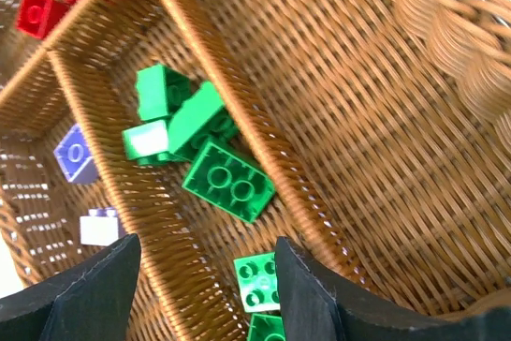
Prompt: If you cut the picture in two and binned the half with the red lego @ (41, 11), which half, left or right, did you bin?
Response: left

Prompt: Pushing it toward the image centre, which direction does the wicker tray @ (368, 100) go: right or left?
Response: left

Prompt: Which half of the picture would contain the part of the wicker tray @ (368, 100), left or right, after a flip that keeps the top and bottom edges where they are?
Response: left

